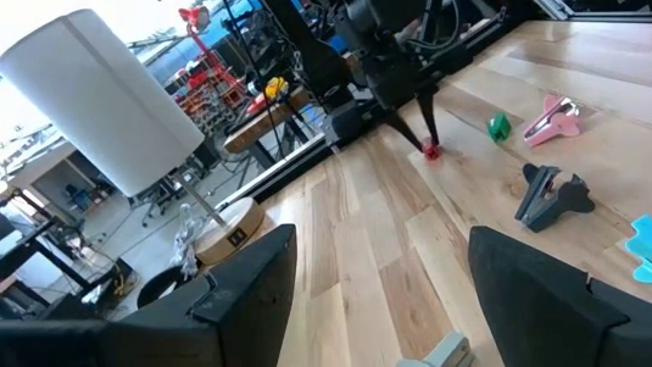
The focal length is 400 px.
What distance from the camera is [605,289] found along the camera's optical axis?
2.66 inches

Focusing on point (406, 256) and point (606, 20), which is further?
point (606, 20)

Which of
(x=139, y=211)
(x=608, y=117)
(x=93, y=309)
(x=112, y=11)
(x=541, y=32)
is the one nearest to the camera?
(x=608, y=117)

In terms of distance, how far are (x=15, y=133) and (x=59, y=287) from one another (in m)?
1.74

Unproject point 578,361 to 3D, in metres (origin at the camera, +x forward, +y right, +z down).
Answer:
(0.063, 0.042, 0.030)

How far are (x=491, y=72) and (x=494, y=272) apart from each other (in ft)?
1.96

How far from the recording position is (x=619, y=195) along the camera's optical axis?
280 millimetres

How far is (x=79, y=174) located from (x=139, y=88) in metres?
4.84

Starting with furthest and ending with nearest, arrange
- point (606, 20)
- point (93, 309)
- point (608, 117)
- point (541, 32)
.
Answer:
1. point (93, 309)
2. point (541, 32)
3. point (606, 20)
4. point (608, 117)

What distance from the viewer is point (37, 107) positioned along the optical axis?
583 millimetres

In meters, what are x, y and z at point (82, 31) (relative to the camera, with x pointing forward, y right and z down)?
(0.555, -0.331, -0.208)

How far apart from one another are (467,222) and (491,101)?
23.8 centimetres

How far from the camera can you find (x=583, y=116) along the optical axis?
1.243 ft

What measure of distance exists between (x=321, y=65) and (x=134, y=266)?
12.984 feet

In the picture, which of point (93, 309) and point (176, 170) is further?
point (93, 309)

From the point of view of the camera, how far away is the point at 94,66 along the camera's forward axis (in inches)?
22.21

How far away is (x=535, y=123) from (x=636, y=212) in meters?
0.15

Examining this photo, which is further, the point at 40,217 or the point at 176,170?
the point at 40,217

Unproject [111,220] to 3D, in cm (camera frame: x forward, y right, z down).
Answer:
(481.9, -253.0, 43.3)

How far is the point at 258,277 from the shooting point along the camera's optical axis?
74mm

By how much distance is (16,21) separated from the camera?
4.14 metres

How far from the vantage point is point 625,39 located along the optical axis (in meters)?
0.44

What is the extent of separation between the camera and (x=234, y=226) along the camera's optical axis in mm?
680
